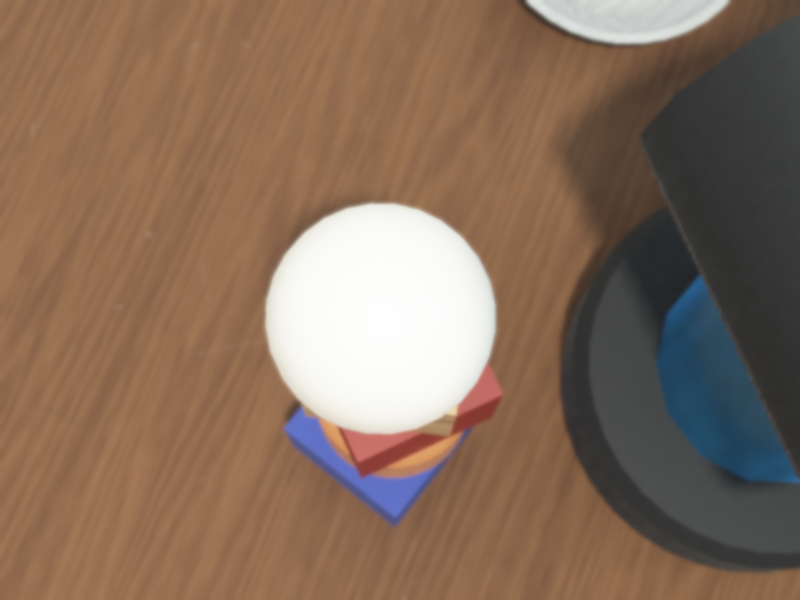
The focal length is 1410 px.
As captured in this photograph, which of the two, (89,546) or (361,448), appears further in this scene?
(89,546)

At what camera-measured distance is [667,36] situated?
0.425 m

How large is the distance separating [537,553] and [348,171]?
12.8cm

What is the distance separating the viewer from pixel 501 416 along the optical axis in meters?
0.417

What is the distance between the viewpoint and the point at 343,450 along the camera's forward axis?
1.145 ft

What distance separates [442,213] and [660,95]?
0.078 meters

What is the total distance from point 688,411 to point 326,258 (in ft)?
0.488

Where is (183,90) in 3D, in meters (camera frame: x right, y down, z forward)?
(-0.067, -0.065, 0.439)

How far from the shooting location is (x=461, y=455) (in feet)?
1.358

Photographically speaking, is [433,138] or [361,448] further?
[433,138]

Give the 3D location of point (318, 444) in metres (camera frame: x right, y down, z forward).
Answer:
(-0.022, 0.038, 0.376)

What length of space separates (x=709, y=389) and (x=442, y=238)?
11.1 cm

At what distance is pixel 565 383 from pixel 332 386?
0.168m

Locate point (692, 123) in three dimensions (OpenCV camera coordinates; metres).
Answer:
(0.053, -0.032, 0.258)

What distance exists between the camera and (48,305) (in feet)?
1.389

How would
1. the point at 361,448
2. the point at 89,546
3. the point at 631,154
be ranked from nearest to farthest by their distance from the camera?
1. the point at 361,448
2. the point at 89,546
3. the point at 631,154

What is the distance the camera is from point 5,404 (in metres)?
0.416

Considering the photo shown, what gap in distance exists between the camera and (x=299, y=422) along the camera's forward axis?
14.86 inches

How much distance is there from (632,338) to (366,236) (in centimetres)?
15.6

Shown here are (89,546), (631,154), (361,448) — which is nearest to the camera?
(361,448)

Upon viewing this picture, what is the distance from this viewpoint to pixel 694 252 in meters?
0.277

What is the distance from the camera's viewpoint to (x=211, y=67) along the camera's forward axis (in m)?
0.441

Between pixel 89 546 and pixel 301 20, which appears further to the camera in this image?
pixel 301 20
